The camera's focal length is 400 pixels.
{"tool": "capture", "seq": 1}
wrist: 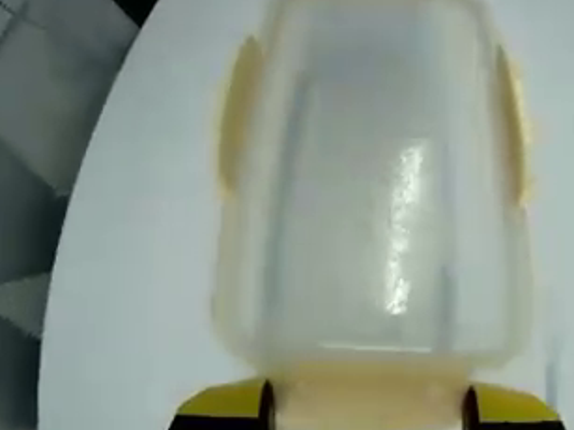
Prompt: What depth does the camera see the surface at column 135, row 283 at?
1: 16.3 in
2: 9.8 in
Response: 2: 9.8 in

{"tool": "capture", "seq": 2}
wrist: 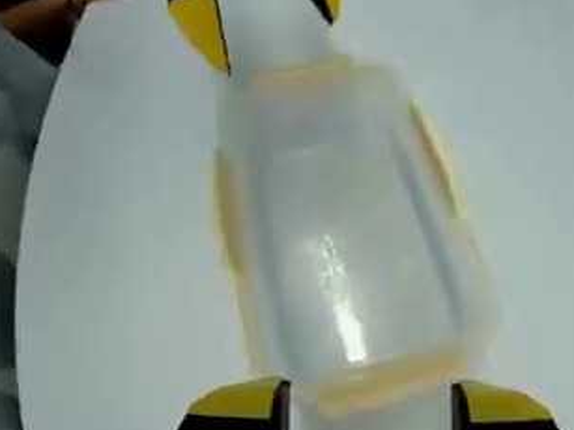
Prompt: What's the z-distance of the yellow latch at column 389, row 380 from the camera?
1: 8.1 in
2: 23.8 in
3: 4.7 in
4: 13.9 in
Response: 1: 8.1 in

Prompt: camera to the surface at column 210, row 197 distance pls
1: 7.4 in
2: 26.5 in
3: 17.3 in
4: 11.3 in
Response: 4: 11.3 in

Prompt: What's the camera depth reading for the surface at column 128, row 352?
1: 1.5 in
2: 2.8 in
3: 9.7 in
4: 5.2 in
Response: 3: 9.7 in

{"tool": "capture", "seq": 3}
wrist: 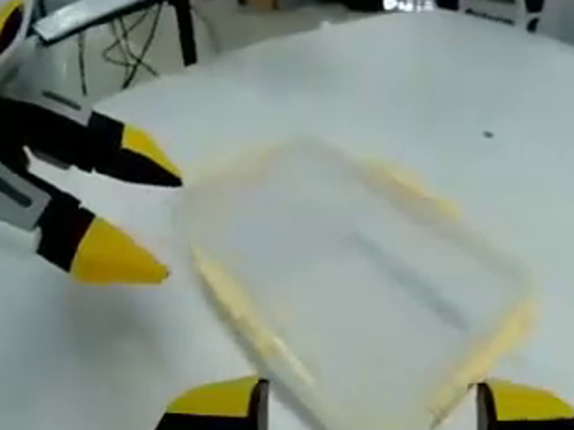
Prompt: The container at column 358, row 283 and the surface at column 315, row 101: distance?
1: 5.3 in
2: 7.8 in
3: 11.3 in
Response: 3: 11.3 in

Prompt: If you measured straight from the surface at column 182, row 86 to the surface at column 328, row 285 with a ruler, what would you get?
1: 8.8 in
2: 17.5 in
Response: 2: 17.5 in

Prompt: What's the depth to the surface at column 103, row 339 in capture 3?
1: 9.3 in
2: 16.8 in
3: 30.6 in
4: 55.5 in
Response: 1: 9.3 in

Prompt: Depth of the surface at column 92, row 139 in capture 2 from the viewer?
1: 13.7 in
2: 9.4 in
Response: 1: 13.7 in

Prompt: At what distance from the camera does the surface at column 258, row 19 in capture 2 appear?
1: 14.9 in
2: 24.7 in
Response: 1: 14.9 in

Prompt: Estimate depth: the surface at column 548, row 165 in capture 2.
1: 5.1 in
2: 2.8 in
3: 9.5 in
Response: 3: 9.5 in

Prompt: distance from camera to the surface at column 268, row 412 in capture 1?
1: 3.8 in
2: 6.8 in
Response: 1: 3.8 in

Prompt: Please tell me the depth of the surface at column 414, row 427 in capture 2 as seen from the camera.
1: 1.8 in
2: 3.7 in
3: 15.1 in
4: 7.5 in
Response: 4: 7.5 in

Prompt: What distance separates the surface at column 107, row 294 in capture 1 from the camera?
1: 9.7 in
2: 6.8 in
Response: 1: 9.7 in

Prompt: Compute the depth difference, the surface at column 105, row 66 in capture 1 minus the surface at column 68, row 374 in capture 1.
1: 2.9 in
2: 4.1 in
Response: 2: 4.1 in

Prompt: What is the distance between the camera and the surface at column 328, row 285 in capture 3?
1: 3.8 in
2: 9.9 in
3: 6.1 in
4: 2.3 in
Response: 2: 9.9 in

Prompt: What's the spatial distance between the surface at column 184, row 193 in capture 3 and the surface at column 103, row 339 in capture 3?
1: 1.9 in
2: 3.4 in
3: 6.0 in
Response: 3: 6.0 in

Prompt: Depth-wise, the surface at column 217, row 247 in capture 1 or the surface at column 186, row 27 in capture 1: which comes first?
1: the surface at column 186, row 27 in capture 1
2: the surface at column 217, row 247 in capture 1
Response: 2: the surface at column 217, row 247 in capture 1

